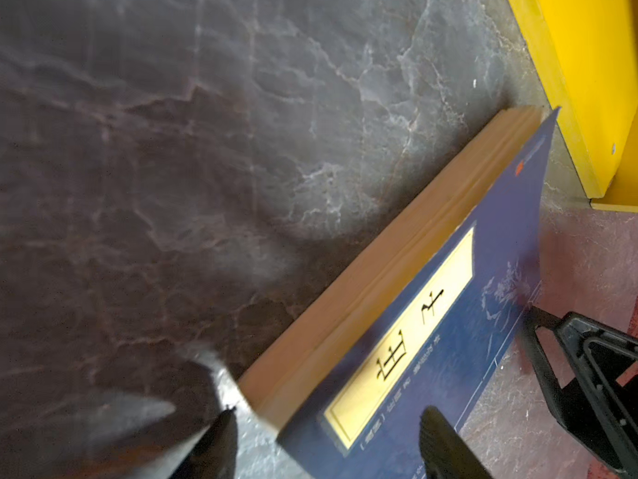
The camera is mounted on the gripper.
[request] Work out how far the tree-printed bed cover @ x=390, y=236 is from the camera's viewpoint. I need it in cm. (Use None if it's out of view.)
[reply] None
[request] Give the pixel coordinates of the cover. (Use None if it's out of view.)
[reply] x=417, y=307
